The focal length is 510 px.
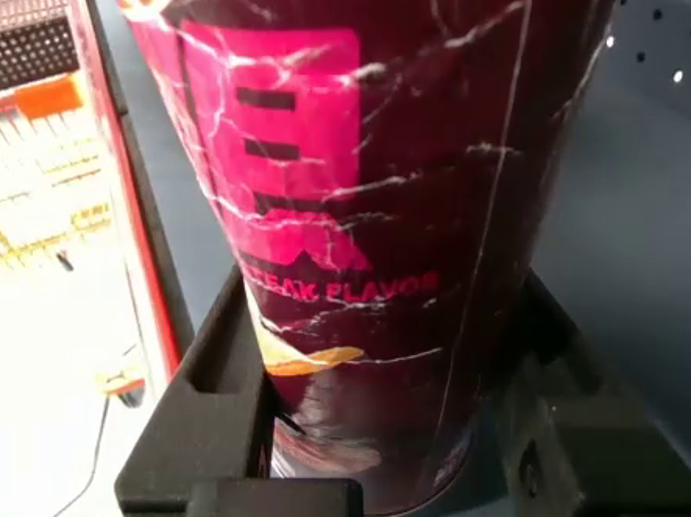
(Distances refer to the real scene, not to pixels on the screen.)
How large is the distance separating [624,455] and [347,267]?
4.8 cm

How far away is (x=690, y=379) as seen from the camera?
17.0 centimetres

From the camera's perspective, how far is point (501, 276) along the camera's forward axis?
2.79 inches

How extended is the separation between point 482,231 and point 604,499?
0.039m

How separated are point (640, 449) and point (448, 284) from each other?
0.037 m

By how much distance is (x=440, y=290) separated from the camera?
2.63 inches

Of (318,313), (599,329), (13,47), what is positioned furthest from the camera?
(13,47)

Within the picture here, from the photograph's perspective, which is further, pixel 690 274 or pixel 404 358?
pixel 690 274

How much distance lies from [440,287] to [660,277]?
16.9cm

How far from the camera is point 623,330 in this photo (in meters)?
0.184

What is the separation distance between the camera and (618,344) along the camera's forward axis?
0.596 ft

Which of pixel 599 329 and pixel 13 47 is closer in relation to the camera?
pixel 599 329

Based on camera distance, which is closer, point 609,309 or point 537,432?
point 537,432

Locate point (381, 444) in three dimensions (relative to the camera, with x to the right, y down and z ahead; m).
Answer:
(0.007, 0.034, 0.093)

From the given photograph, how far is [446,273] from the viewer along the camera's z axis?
65 mm

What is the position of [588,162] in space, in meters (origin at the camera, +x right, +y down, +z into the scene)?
(0.115, -0.045, 0.241)

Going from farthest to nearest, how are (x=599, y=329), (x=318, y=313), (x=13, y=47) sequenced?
(x=13, y=47)
(x=599, y=329)
(x=318, y=313)

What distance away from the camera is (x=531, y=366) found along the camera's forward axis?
0.287 ft

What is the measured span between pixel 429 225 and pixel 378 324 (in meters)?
0.018

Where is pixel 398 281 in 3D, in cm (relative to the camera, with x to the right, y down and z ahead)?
(0.7, 0.3, 6.4)

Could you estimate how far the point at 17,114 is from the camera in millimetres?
683

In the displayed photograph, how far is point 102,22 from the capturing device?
38.1cm
